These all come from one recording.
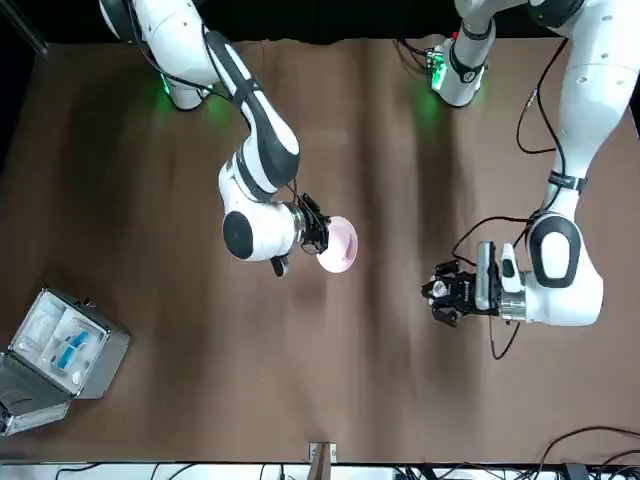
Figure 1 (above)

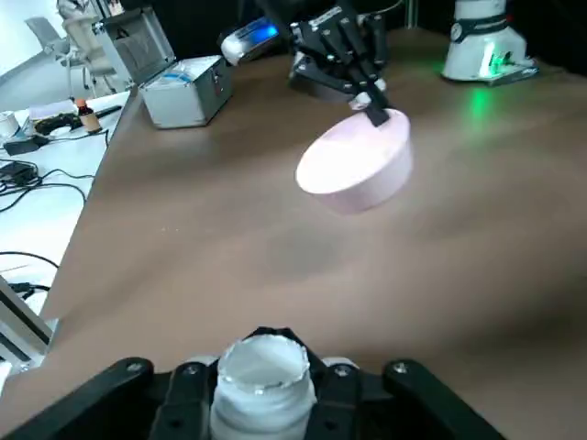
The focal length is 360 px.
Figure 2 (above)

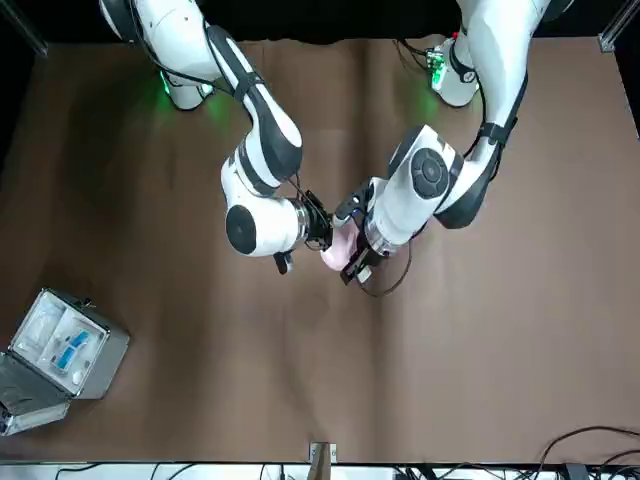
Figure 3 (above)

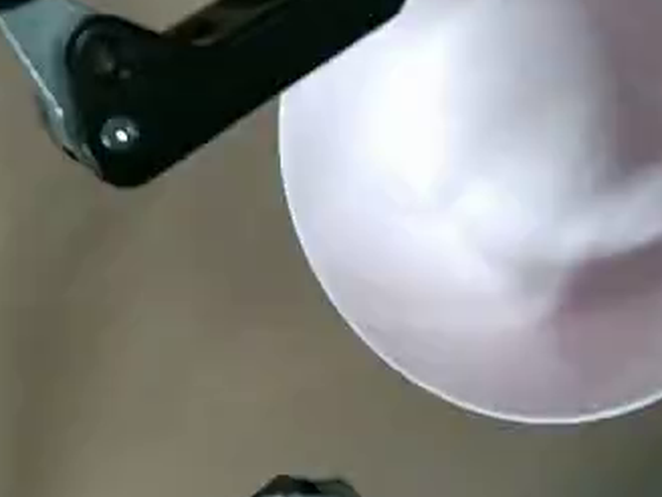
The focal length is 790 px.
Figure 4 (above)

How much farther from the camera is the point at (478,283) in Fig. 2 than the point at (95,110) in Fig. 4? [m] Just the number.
0.32
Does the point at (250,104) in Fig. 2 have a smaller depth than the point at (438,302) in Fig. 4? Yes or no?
no
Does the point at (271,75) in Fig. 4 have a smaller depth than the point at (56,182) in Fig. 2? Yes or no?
yes
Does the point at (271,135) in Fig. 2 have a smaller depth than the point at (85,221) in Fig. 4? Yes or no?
no
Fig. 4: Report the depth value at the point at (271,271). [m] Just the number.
0.41
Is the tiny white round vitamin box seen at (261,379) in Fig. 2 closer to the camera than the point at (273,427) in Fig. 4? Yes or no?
yes
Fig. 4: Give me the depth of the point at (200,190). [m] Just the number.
0.43
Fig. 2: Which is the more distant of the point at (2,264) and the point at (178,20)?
point at (178,20)
